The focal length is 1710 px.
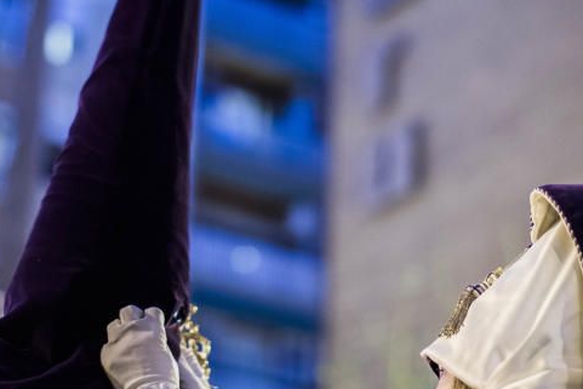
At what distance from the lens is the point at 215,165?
99.1 feet

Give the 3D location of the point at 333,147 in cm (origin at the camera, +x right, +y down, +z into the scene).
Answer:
(55, -61, 2216)

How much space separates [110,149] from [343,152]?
1819cm

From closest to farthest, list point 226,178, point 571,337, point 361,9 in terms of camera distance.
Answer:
point 571,337 < point 361,9 < point 226,178

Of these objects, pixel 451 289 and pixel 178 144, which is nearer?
pixel 178 144

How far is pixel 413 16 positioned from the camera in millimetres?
21132

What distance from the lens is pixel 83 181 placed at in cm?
370

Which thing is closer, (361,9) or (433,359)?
(433,359)

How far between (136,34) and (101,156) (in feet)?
1.04

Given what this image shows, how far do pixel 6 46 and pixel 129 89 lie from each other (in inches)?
941

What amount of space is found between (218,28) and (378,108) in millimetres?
10013

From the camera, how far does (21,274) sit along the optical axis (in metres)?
3.65

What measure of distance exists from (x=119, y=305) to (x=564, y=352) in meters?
0.95

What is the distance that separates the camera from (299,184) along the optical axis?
30884mm

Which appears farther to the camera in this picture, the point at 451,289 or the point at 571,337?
the point at 451,289

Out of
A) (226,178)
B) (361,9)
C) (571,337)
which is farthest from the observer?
(226,178)

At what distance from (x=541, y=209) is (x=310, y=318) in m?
26.1

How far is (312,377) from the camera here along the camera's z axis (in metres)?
29.2

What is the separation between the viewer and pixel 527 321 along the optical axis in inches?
133

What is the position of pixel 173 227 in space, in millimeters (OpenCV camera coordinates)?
(-259, 72, 3770)

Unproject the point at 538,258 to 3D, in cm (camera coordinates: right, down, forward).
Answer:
(50, 13, 344)

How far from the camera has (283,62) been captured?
3152cm

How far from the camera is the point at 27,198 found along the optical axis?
2637 centimetres
